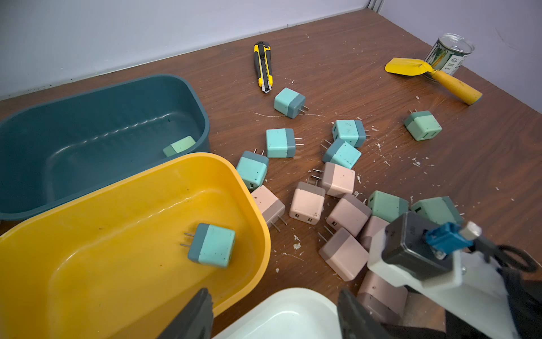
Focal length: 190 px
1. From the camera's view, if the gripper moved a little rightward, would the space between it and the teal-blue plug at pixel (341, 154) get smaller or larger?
Smaller.
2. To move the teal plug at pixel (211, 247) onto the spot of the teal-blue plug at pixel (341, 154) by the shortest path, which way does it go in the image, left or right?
Right.
